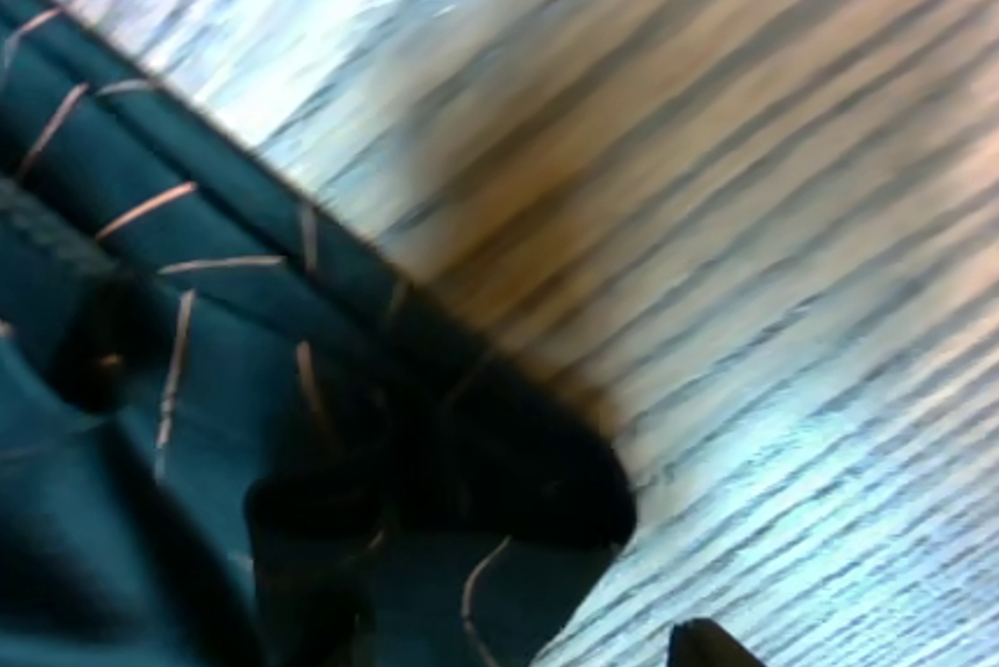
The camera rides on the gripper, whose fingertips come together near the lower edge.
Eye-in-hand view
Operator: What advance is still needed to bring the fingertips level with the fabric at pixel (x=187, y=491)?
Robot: 2 cm
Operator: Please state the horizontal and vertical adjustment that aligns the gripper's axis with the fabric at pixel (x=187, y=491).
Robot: 5 cm left / 1 cm up
